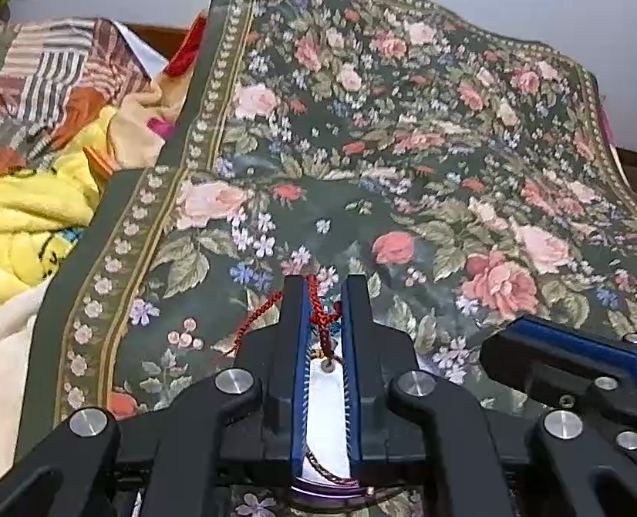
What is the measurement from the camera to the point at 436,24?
728 mm

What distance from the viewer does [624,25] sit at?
4.469ft

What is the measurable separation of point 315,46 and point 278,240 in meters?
0.41

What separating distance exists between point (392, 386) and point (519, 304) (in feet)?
0.80

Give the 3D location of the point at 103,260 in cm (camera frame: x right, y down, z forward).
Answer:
(-13.7, 0.5, 28.2)

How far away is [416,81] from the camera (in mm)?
634

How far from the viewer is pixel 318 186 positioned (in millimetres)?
347

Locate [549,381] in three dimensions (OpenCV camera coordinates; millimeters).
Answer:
(68, 40, 128)

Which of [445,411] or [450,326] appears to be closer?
[445,411]

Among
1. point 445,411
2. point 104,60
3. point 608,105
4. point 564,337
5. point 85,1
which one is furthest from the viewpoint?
point 608,105

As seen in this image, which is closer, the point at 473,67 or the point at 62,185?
the point at 62,185

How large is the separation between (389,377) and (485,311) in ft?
0.73

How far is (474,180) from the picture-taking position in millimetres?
447

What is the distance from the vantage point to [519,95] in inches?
27.78

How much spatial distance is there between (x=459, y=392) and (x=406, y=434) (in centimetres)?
1.2

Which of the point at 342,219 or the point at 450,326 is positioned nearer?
the point at 450,326

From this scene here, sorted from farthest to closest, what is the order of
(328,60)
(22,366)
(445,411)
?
(328,60) → (22,366) → (445,411)

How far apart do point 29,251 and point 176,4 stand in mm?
1310

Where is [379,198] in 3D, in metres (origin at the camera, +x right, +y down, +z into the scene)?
(0.046, -0.044, 0.348)

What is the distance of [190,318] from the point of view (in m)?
0.26

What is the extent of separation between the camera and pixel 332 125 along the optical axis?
56.4 cm

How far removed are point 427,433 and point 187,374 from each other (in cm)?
18.6

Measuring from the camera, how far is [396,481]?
2.99 inches
